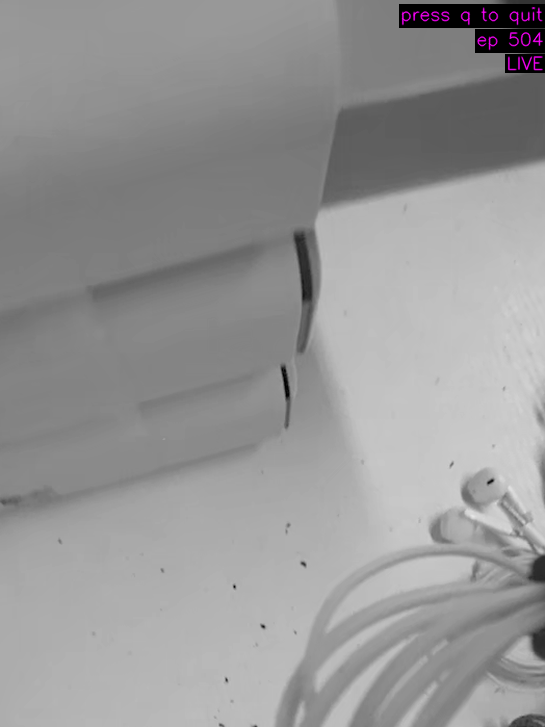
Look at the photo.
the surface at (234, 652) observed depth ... 0.315 m
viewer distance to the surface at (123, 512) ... 0.346 m
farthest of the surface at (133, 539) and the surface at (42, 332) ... the surface at (133, 539)
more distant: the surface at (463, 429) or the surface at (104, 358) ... the surface at (463, 429)
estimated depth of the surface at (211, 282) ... 0.227 m
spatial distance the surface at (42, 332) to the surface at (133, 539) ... 0.153 m
